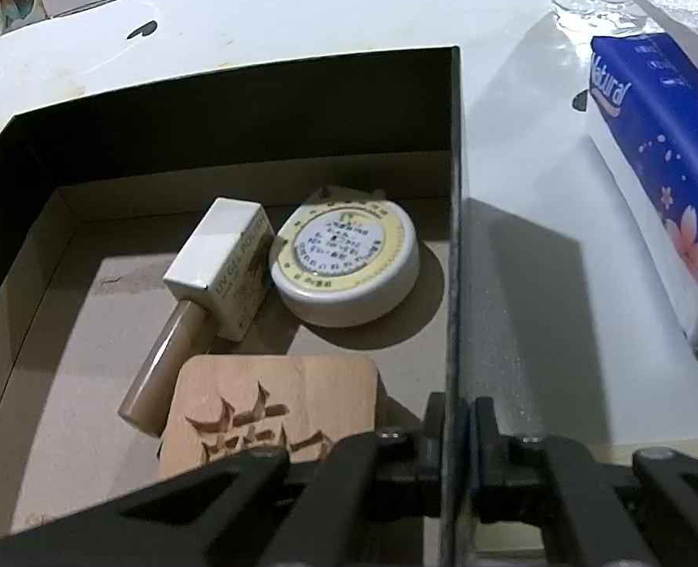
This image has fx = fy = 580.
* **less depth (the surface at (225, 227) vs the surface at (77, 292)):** the surface at (225, 227)
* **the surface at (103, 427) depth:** 7.6 inches
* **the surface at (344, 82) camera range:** 7.5 inches
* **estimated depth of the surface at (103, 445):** 7.4 inches
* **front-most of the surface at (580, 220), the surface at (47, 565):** the surface at (47, 565)
